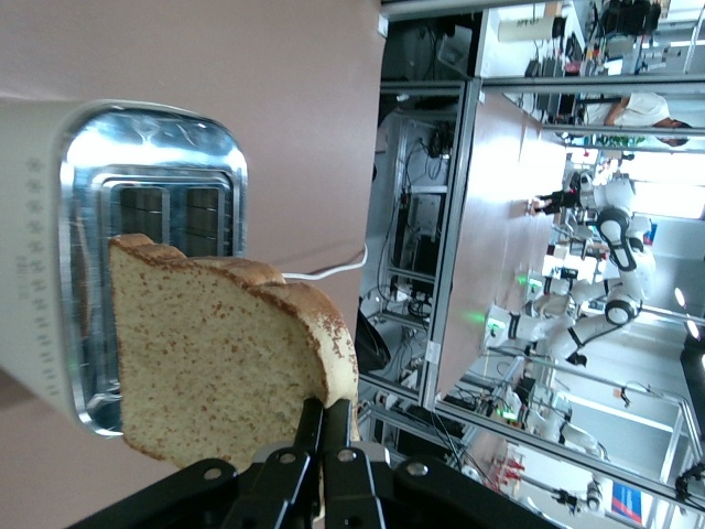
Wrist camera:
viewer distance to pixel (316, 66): 0.67 m
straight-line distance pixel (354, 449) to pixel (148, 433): 0.15 m
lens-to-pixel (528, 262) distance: 2.58 m
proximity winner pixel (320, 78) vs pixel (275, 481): pixel (275, 481)
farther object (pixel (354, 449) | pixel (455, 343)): pixel (455, 343)
